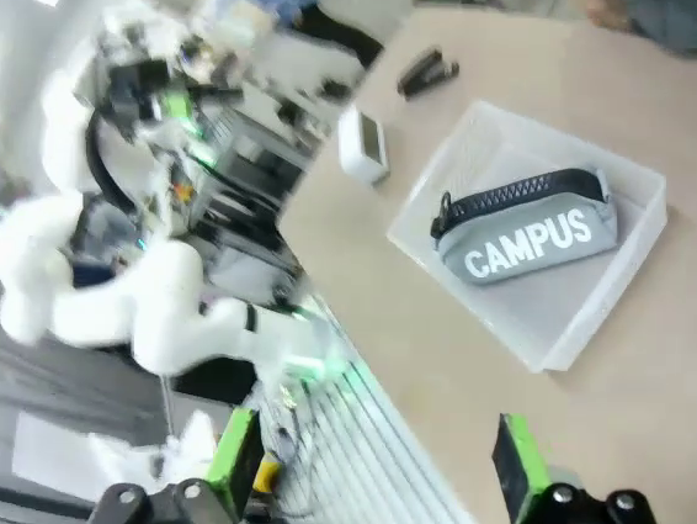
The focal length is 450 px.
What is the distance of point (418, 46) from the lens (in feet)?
2.734

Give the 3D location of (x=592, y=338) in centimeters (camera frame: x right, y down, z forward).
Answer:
(24.3, 7.3, 39.6)

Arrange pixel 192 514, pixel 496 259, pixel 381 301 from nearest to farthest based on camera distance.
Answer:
pixel 192 514 < pixel 496 259 < pixel 381 301

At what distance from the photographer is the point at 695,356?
0.299 m

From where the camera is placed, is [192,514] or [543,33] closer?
[192,514]

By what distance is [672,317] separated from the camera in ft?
1.076

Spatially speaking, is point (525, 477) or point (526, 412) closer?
point (525, 477)

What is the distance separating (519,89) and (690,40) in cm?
26.5

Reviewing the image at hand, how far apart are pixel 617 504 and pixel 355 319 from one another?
68.4cm

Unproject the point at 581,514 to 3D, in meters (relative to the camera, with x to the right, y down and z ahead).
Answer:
(0.055, 0.058, 0.083)

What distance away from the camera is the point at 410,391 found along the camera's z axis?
1.944 ft

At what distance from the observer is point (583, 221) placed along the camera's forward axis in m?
0.380

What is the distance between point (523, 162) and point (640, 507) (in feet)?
1.695

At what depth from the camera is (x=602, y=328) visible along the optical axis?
1.277 feet

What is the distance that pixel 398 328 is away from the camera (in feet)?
2.159

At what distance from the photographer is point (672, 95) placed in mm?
369

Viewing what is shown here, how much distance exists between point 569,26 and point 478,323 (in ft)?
1.410

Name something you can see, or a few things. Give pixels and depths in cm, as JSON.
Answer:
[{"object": "pouch", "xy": [530, 238], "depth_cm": 42.3}]
